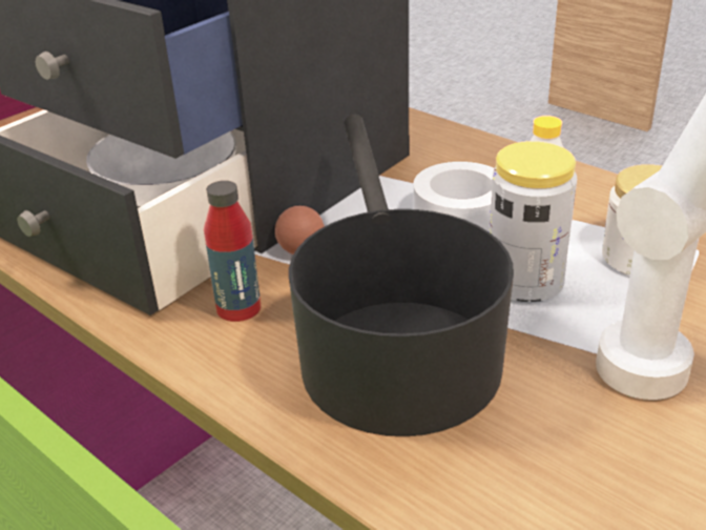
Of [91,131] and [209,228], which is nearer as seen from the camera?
[209,228]

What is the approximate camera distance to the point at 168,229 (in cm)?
87.8

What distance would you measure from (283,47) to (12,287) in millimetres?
419

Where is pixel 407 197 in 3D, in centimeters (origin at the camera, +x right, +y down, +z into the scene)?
(6.9, -8.7, 109.4)

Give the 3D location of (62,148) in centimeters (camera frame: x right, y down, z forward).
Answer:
(-36.7, -14.7, 108.7)

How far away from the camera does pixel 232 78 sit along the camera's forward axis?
0.882 metres

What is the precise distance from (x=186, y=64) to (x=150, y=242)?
179 millimetres

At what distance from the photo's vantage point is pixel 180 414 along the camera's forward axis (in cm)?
190.0

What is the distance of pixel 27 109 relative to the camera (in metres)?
1.371

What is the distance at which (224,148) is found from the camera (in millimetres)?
1128

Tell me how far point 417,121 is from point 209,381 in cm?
61.5

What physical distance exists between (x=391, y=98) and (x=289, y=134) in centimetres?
19.9

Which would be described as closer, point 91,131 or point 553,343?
point 553,343

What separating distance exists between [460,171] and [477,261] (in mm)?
251

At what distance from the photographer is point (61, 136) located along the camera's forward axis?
1.080 metres

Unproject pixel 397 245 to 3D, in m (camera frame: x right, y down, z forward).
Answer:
(0.045, -0.020, 0.864)

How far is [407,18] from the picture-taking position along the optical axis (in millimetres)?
1079

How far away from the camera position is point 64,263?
0.961m

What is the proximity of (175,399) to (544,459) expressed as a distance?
0.346 metres

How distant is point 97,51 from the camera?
0.848 m
